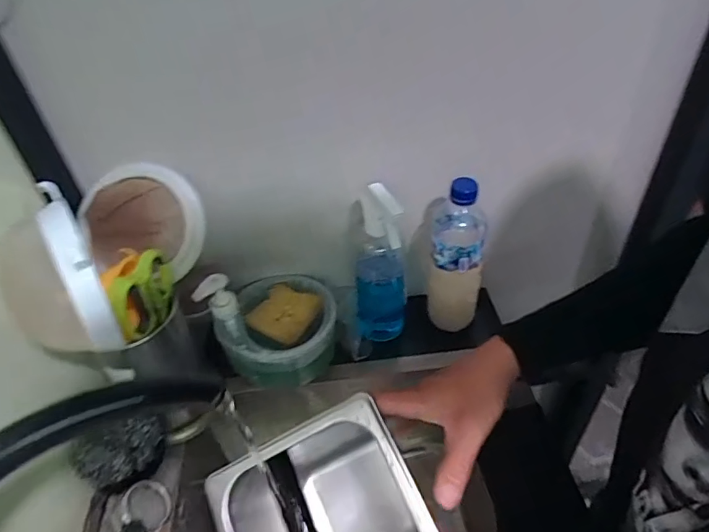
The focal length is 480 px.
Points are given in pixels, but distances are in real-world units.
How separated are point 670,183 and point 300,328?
49.8 cm

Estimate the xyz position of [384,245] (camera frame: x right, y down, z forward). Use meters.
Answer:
(0.036, -0.025, 0.572)

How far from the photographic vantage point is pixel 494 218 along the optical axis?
66.5cm

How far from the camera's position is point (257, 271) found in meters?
0.663

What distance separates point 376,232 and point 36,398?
0.365 m

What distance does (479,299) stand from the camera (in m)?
0.660

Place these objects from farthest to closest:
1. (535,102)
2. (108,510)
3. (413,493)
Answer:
(535,102), (108,510), (413,493)

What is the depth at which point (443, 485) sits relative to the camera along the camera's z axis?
1.216 feet

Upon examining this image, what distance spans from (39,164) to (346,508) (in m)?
0.496

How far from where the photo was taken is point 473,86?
1.735 ft

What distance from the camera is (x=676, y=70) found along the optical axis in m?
0.572

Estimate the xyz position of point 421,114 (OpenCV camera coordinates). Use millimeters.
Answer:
(75, -170, 541)

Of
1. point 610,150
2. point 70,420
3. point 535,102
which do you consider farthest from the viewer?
point 610,150

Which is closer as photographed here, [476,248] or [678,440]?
[678,440]

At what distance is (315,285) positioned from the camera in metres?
0.657

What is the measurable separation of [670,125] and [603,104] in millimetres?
105

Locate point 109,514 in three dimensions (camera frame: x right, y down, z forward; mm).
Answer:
(-256, 260, 505)

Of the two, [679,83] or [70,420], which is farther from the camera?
[679,83]

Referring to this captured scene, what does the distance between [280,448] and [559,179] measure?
1.599 ft

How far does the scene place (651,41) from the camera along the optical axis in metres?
0.545

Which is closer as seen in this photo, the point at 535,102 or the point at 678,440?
the point at 678,440

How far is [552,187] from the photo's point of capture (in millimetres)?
648

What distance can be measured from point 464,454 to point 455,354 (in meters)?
0.269
